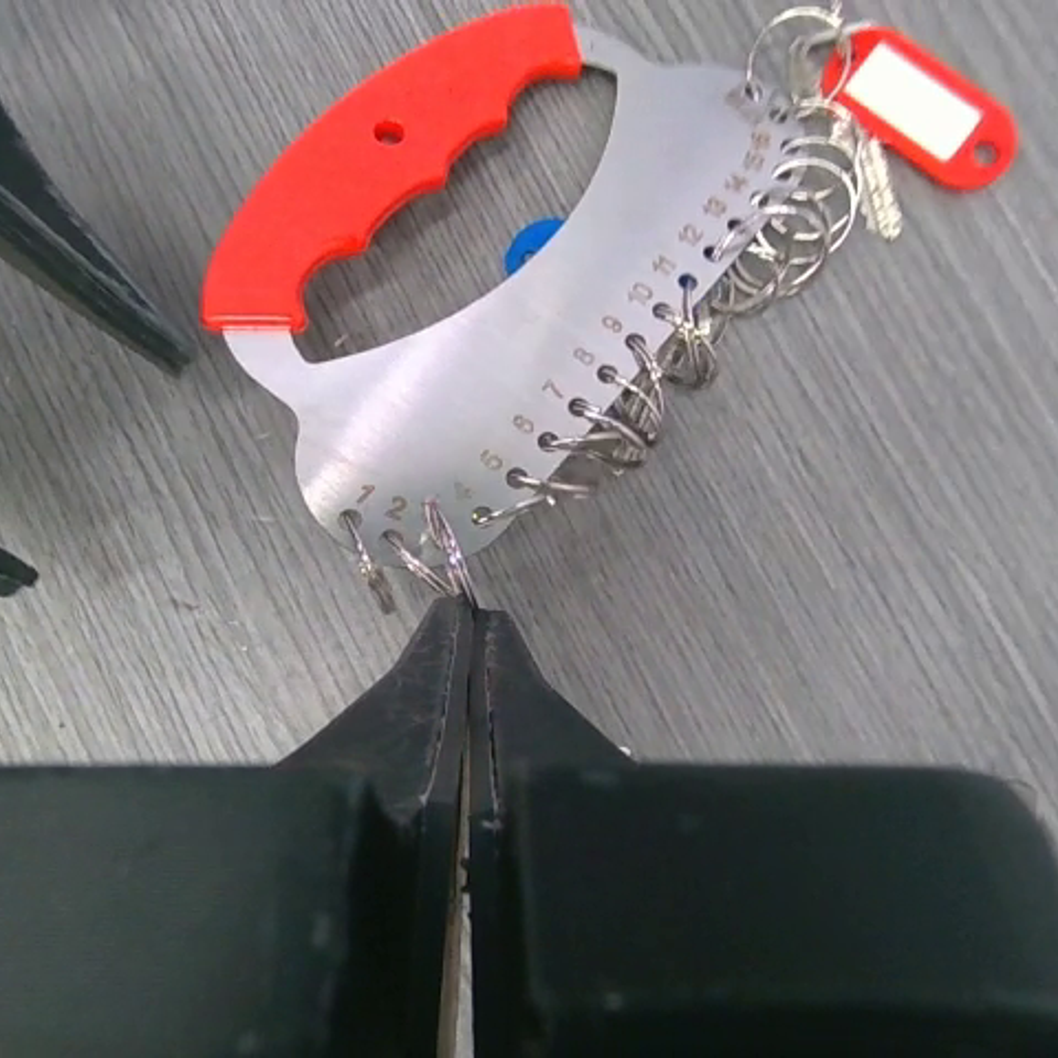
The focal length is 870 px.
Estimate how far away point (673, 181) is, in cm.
18.9
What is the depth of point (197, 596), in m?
0.196
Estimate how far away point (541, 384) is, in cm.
17.0
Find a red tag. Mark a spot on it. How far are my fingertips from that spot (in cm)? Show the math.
Where the fingertips would meet: pixel (467, 632), depth: about 14.9 cm
Red tag: pixel (948, 126), depth: about 20.0 cm
Ahead = object depth - fingertip depth = 20.0 - 14.9 = 5.1 cm
Right of the fingertips: about 11.2 cm
Down from the fingertips: about -11.2 cm
Straight-line distance = sqrt(ahead^2 + right^2 + down^2) = sqrt(5.1^2 + 11.2^2 + (-11.2)^2) = 16.6 cm
